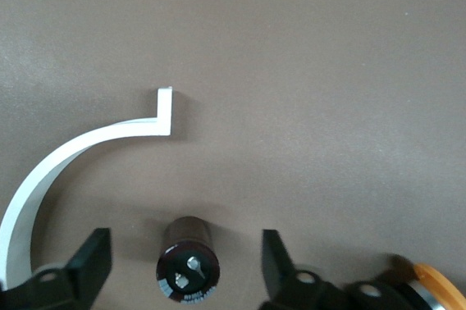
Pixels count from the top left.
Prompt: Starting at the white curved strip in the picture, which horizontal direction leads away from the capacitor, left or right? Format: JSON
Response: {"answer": "left"}

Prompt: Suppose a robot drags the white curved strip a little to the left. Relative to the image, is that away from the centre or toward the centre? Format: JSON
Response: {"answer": "away from the centre"}

